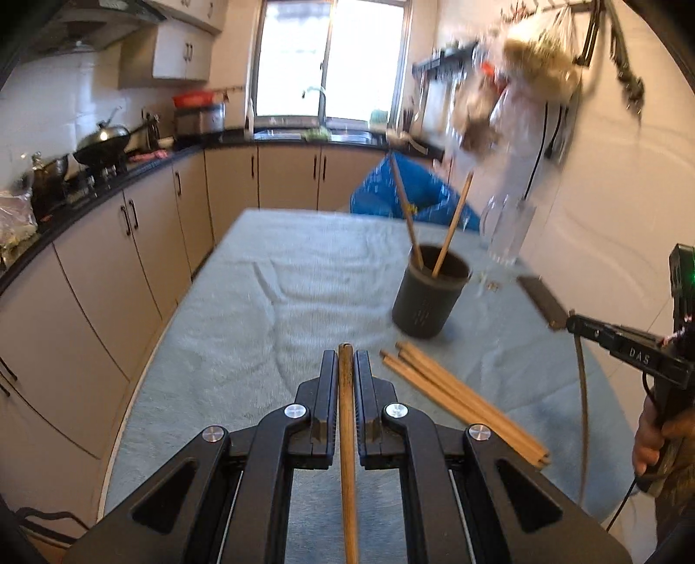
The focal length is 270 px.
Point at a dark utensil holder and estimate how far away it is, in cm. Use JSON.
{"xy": [425, 300], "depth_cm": 30.2}
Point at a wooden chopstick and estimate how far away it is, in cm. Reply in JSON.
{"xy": [467, 187], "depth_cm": 31.8}
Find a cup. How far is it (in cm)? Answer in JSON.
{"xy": [508, 235], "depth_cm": 52.9}
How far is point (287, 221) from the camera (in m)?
0.568
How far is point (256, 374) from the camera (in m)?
0.267
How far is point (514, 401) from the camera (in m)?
0.266
